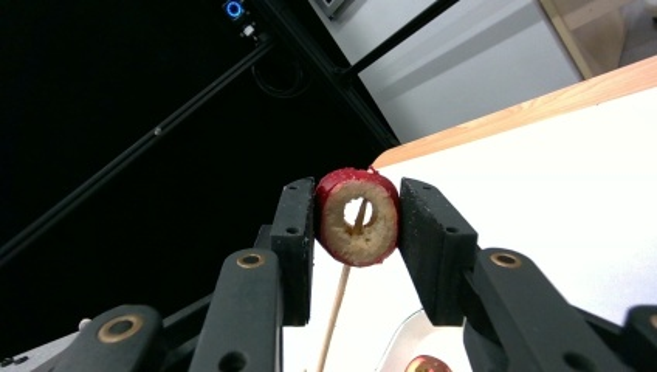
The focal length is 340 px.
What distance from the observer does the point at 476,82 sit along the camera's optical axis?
60.56 inches

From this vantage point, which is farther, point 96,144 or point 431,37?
point 431,37

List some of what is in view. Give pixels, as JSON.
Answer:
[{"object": "skewer", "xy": [337, 309]}]

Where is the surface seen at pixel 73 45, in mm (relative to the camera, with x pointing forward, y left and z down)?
(1140, 868, -477)

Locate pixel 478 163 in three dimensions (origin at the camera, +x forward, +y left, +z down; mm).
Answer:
(379, -169, -25)

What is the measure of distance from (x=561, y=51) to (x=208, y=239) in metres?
1.561

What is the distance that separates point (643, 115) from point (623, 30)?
1.821m

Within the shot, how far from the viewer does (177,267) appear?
1252 millimetres

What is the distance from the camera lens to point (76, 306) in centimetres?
108.3

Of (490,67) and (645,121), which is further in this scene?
(490,67)

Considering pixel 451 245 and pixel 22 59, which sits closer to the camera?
pixel 451 245

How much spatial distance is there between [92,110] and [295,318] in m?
1.367

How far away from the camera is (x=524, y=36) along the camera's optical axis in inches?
52.37

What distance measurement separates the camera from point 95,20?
1.184 m

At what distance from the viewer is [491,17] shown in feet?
4.432

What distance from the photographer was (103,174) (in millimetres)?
1126

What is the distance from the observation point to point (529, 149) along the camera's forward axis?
1.090 ft

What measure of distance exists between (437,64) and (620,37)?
80.7 centimetres
